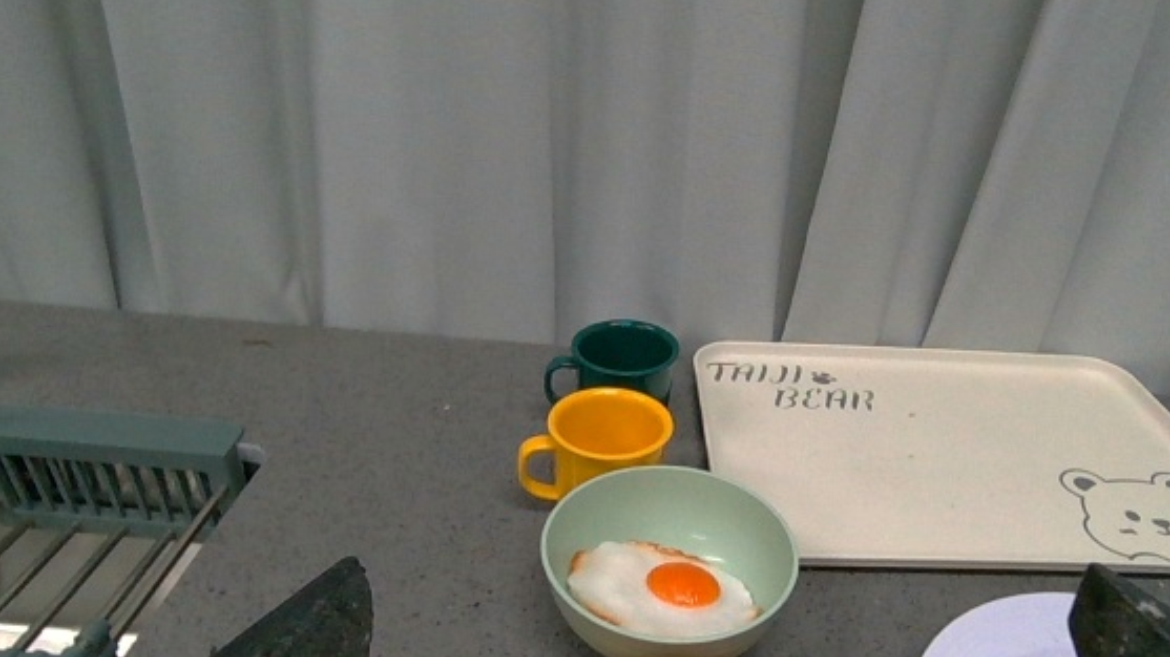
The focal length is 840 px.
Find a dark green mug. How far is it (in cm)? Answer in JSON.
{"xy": [620, 355], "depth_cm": 62.0}
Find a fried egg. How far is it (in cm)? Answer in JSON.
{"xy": [664, 586], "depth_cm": 45.4}
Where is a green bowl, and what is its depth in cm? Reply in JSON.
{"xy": [669, 500], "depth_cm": 49.4}
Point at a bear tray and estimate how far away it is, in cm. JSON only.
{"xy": [973, 456], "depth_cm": 61.9}
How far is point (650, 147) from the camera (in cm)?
64.1
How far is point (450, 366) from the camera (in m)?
0.69
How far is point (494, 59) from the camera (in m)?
0.60
